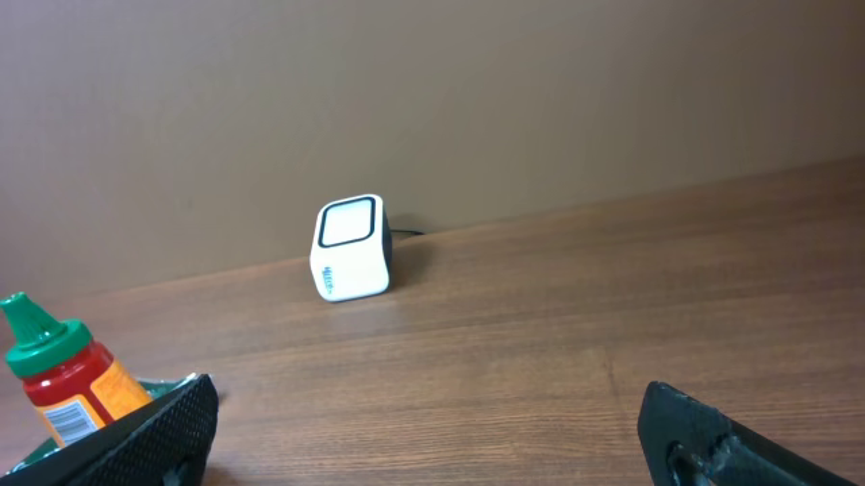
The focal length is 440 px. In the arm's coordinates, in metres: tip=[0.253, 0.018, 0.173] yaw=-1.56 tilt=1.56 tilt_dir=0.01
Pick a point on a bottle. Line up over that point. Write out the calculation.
Bottle: at (83, 390)
Going straight down, the gripper lands: below the image
Gap right in the image: about -0.230 m
Gap up in the image: about 0.125 m
Image right, in the arm's axes = (cos(yaw), sin(yaw)) = (cos(-1.56), sin(-1.56)) = (0.011, -1.000)
Image up, in the arm's axes = (-sin(yaw), cos(yaw)) = (1.000, 0.011)
Move = gap right * image right + gap up * image up = -0.230 * (0.011, -1.000) + 0.125 * (1.000, 0.011) = (0.122, 0.231) m
New position = tip + move = (0.253, 0.018) + (0.122, 0.231) = (0.375, 0.249) m
Length of the move = sqrt(0.122^2 + 0.231^2) = 0.261 m
Lined up before the move (within 0.02 m)? 0.261 >= 0.02, so no
